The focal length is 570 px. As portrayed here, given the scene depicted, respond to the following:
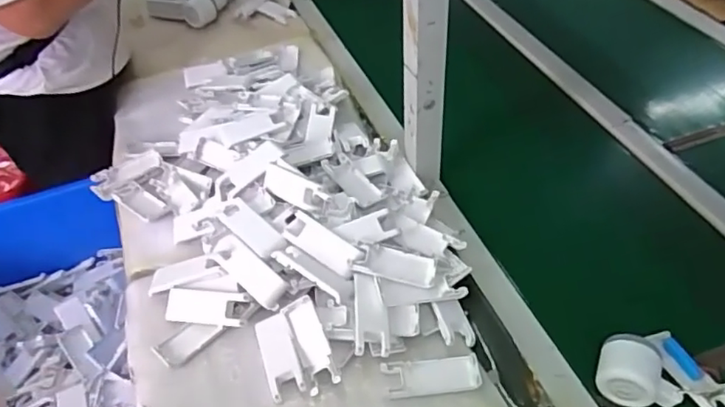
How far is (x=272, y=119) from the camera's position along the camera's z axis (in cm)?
85.0

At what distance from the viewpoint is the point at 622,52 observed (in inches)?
47.24

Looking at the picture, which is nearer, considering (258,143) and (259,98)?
(258,143)

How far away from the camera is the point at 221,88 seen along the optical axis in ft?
3.152

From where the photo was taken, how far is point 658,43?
1.149 m

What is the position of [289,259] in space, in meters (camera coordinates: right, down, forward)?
(-0.086, 0.066, 0.669)

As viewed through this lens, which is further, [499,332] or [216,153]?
[216,153]

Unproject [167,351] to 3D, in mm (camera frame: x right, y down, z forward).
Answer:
(-224, 171, 655)

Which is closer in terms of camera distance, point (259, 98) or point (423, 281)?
point (423, 281)

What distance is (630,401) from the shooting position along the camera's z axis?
1.903 ft

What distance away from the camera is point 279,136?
0.836m

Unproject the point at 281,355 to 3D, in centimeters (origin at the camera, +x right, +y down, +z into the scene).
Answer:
(-9.1, 17.0, 63.8)

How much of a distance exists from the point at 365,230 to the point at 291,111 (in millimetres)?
276

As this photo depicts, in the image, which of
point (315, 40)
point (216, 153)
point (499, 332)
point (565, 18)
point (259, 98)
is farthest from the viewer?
point (565, 18)

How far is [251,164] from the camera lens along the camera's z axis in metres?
0.803

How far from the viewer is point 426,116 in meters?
0.746

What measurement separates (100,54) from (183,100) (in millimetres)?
144

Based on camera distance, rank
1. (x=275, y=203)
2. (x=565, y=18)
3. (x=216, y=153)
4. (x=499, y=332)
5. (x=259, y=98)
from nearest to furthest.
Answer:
(x=499, y=332) < (x=275, y=203) < (x=216, y=153) < (x=259, y=98) < (x=565, y=18)

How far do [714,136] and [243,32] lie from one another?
89.3cm

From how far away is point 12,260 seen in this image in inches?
37.93

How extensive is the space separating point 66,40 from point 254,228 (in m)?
0.460

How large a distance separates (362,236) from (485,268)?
16.2 centimetres

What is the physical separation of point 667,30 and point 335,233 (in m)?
0.879
